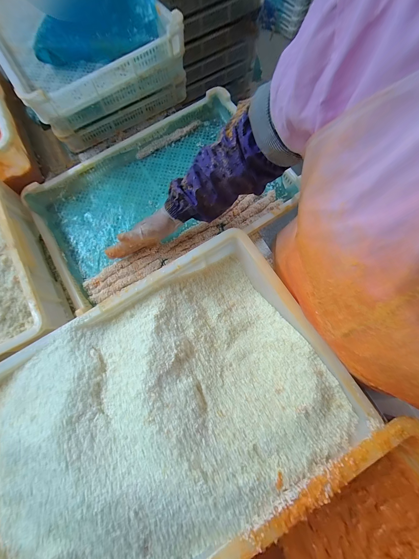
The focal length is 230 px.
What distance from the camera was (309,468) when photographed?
341mm

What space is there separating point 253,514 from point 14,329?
0.515m

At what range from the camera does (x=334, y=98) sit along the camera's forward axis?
0.688 feet

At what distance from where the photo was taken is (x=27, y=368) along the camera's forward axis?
408 millimetres

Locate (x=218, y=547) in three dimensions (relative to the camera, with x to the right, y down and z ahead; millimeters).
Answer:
(13, 388, 330)

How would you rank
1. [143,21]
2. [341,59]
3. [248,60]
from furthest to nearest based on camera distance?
[248,60], [143,21], [341,59]

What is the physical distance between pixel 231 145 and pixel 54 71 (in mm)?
596

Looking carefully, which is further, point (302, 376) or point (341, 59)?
point (302, 376)

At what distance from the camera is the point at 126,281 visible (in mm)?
539

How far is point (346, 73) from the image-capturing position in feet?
0.633

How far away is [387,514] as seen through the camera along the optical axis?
412 millimetres

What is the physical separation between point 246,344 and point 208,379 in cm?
10.2

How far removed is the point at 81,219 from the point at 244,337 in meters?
0.527

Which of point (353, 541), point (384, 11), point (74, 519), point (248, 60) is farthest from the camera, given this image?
point (248, 60)

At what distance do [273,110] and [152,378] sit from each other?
16.43 inches

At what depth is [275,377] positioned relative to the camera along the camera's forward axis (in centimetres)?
41.4

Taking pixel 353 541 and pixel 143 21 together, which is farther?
pixel 143 21

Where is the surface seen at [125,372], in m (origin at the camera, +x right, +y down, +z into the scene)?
(-0.140, 0.155, 0.379)

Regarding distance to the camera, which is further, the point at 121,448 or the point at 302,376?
the point at 302,376

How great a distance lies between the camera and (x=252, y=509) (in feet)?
1.056

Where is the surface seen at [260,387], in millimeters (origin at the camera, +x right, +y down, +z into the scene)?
(92, 195, 412)

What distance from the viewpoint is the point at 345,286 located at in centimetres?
24.2

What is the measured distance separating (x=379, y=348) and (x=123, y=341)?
38.0 cm
